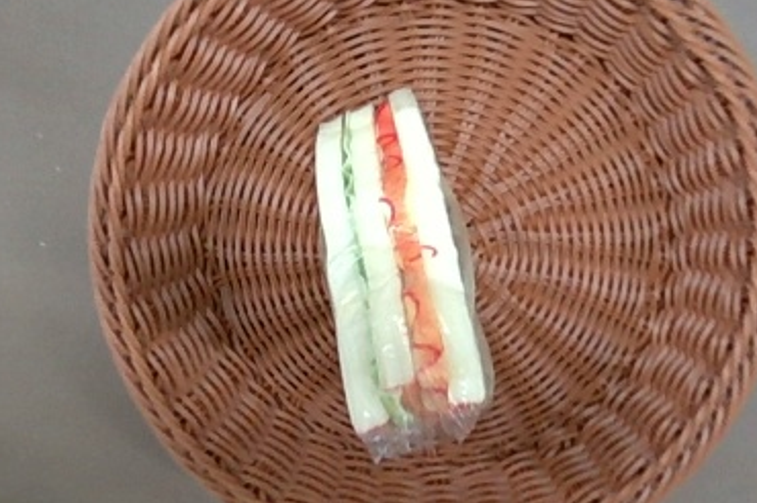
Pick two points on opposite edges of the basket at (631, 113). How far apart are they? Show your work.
True span ≈ 29.1 cm
Edges: (150, 423), (732, 35)
Span in pixels = √((732 - 150)² + (423 - 35)²) = 699 px
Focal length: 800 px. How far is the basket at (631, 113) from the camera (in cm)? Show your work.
Distance = focal length × true span / span in pixels = 800 × 29.1 / 699 = 33.3 cm
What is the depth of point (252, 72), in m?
0.359
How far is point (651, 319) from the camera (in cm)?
37.5
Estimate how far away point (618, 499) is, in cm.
34.6
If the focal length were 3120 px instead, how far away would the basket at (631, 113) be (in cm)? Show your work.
Distance = focal length × true span / span in pixels = 3120 × 29.1 / 699 = 129.9 cm
